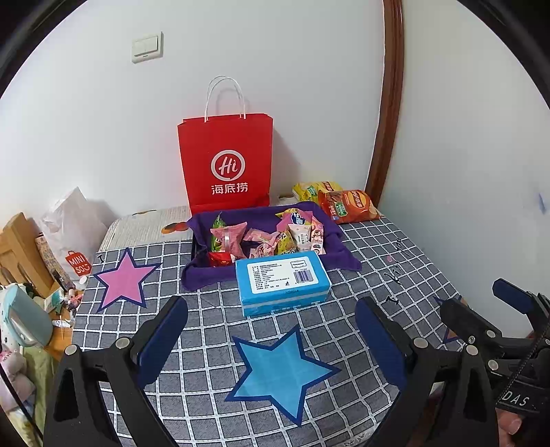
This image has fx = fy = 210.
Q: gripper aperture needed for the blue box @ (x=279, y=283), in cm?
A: 9.9 centimeters
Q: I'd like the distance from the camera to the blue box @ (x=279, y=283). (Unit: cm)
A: 34.5 centimeters
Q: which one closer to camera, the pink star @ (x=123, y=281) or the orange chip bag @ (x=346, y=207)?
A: the pink star
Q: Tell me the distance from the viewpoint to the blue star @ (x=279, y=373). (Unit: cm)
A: 27.1 centimeters
